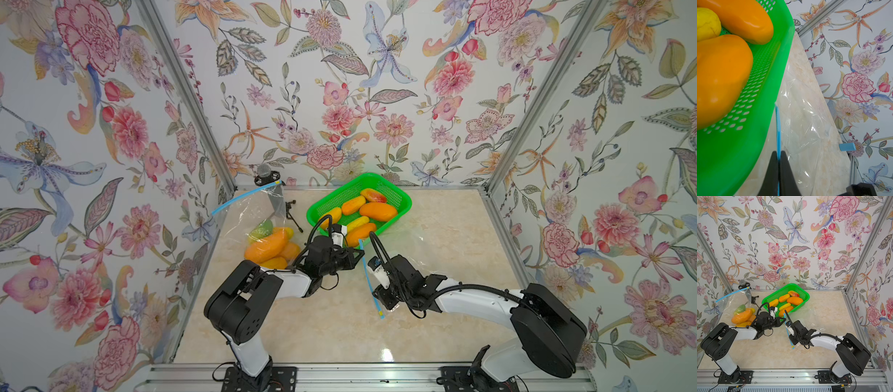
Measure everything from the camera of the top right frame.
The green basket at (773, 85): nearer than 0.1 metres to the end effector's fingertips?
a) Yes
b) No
a)
